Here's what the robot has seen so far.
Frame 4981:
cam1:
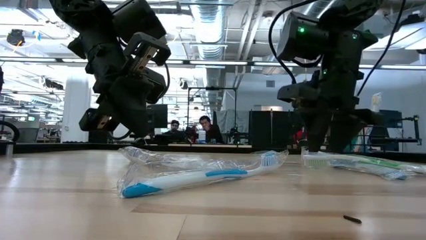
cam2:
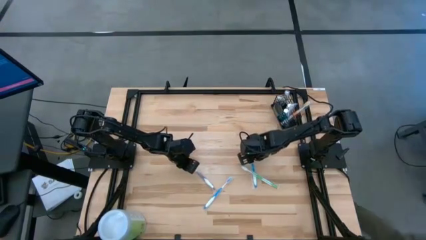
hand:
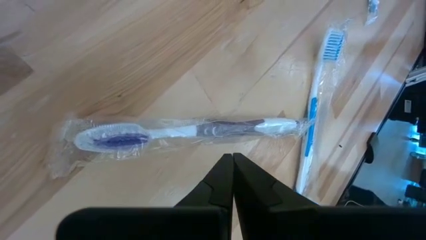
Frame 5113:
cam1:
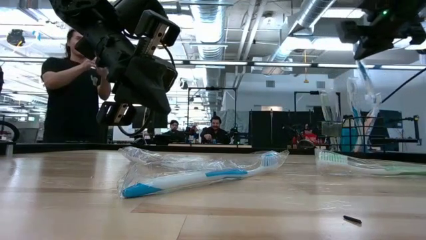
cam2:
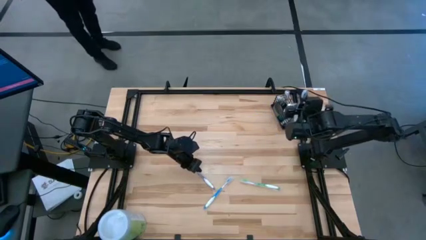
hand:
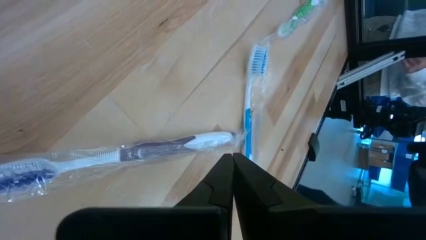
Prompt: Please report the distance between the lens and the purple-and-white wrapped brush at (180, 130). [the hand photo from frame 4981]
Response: About 5.0 in from the camera.

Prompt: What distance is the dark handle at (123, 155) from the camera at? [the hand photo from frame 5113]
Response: 5.3 in from the camera.

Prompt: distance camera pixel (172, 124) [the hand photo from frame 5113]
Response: 6.5 in from the camera.

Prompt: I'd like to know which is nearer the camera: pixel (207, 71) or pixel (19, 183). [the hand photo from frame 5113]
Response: It looks like pixel (19, 183) is nearer.

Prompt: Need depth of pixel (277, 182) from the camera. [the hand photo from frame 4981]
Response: 2.9 in from the camera.

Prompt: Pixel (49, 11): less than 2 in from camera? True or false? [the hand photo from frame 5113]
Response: false

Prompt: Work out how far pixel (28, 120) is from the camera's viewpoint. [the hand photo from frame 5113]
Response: Pixel (28, 120) sits about 4.0 in away.

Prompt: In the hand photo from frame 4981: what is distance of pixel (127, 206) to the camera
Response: Roughly 4.8 in from the viewpoint.

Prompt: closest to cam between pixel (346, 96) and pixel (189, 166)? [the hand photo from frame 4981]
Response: Should be pixel (189, 166).

